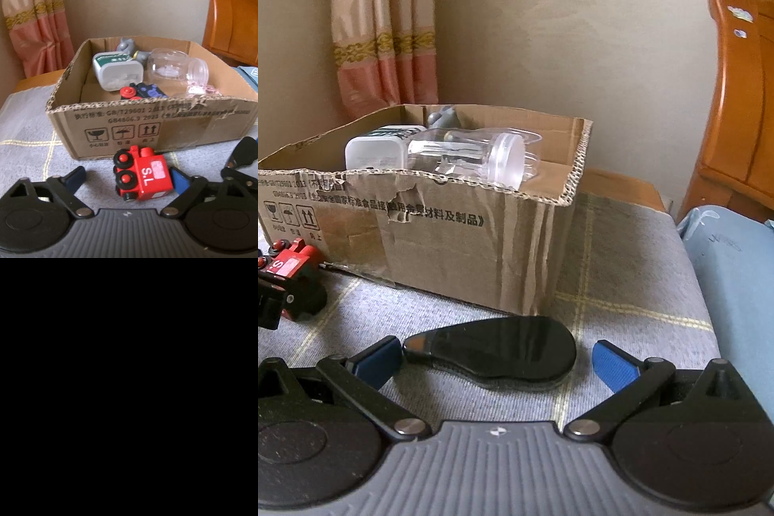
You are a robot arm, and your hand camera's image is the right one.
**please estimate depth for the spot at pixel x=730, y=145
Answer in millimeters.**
487 millimeters.

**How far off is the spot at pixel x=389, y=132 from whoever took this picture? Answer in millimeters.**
249 millimeters.

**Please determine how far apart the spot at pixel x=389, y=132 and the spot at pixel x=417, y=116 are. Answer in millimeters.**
120 millimeters.

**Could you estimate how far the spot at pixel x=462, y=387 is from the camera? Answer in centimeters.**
12.7 centimeters.

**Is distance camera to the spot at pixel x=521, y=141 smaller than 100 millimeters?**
No.

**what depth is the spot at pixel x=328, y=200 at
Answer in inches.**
5.8 inches.

